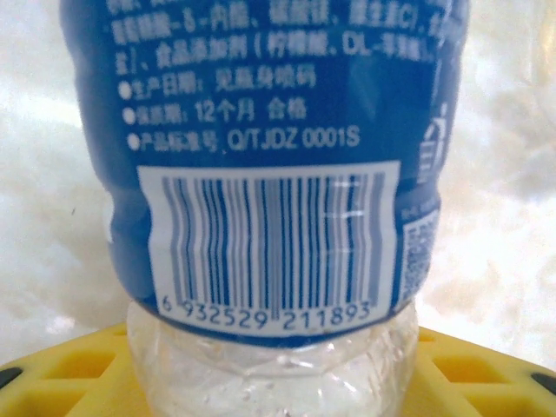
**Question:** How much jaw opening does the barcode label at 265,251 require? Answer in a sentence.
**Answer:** I'd put it at 28 millimetres.

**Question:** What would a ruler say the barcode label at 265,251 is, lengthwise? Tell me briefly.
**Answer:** 43 millimetres, roughly.

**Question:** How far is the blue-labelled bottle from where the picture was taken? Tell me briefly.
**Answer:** Roughly 51 millimetres.

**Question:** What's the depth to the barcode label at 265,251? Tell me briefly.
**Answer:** Around 55 millimetres.

